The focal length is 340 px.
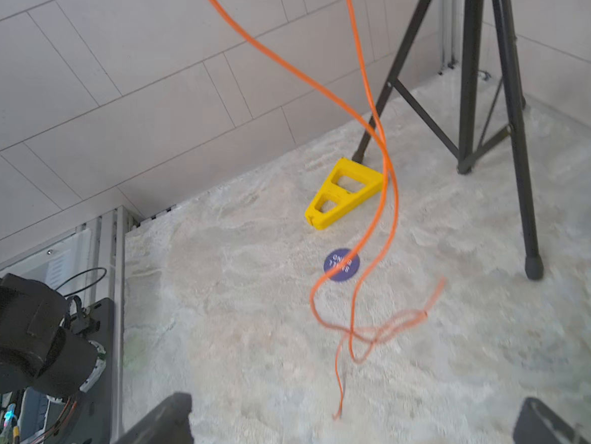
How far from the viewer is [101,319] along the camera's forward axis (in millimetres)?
535

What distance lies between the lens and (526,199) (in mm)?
320

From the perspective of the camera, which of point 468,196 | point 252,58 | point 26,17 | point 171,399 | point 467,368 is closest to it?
point 171,399

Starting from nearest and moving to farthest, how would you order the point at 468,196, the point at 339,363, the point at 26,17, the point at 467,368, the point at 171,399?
the point at 171,399 < the point at 467,368 < the point at 339,363 < the point at 468,196 < the point at 26,17

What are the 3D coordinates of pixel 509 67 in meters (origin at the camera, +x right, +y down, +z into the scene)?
(0.202, -0.135, 0.287)

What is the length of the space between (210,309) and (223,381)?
101 millimetres

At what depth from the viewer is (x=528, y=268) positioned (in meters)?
0.344

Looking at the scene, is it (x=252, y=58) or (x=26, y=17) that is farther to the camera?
(x=252, y=58)

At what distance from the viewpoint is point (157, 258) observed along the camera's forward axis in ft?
1.957

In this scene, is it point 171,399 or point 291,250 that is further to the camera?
point 291,250

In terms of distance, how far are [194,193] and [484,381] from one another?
0.626m

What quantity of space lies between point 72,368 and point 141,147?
1.205 ft

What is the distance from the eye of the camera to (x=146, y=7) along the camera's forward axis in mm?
553

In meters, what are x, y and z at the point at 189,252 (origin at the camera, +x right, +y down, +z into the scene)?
(-0.164, 0.046, 0.580)

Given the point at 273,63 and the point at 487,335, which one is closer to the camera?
the point at 487,335

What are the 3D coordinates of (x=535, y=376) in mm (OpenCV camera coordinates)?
(234, 140, 296)

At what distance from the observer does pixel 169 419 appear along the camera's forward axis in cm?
8.8

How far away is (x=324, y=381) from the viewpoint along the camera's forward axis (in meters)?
0.373

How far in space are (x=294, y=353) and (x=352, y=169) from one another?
11.06 inches

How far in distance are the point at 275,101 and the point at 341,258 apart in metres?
0.369

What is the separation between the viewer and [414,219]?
18.13 inches

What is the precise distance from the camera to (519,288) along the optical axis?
13.79 inches

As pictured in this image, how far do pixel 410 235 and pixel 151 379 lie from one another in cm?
37.2
